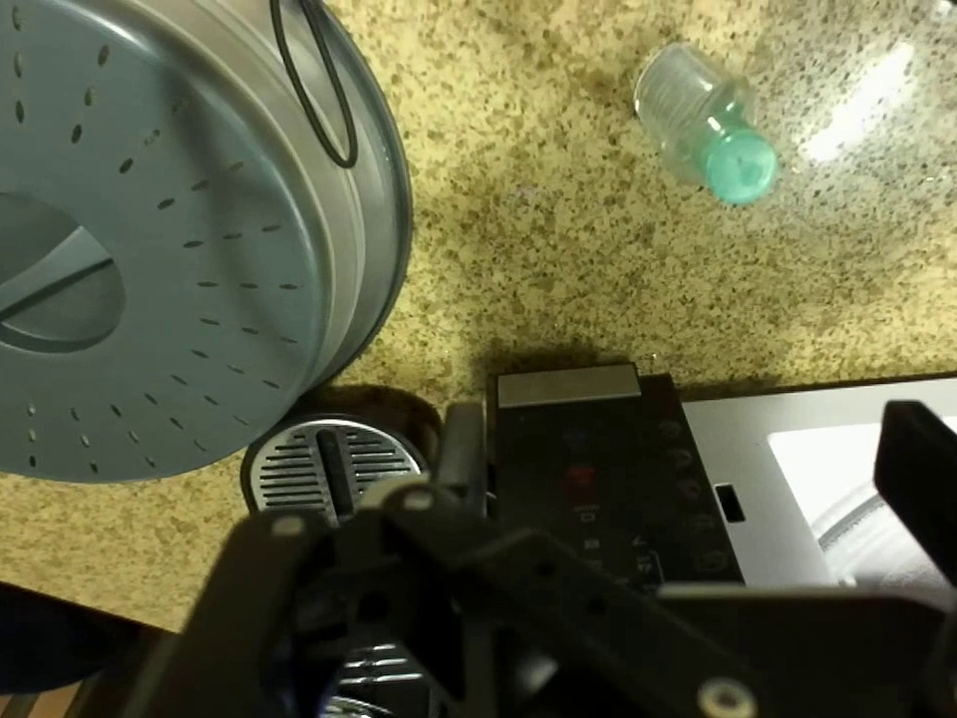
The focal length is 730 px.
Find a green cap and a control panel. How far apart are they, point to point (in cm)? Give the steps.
Green cap: pixel (742, 168), depth ≈ 23.2 cm
Control panel: pixel (596, 459), depth ≈ 32.6 cm
Offset in the image plane ≈ 11.2 cm
Depth offset = 32.6 - 23.2 = 9.4 cm
Straight-line distance = √(offset in the image plane² + depth offset²) = √(11.2² + 9.4²) = 14.6 cm
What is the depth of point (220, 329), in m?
0.287
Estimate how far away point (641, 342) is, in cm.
40.4
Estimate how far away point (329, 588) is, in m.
0.109
